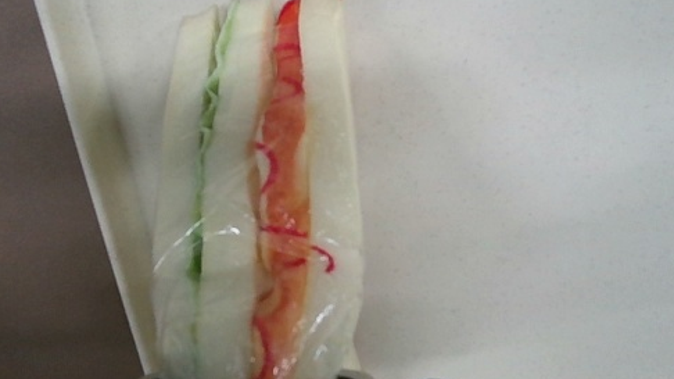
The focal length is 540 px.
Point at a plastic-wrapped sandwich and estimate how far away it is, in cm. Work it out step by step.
Position in the image: (260, 221)
Edge pixels: (154, 240), (361, 240)
Size in pixels = 361 - 154 = 207 px
True size ≈ 4.7 cm
Distance from the camera = focal length · true size / size in pixels = 540 · 4.7 / 207 = 12.3 cm
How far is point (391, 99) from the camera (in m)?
0.182
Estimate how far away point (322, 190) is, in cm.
12.5
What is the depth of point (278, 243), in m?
0.117
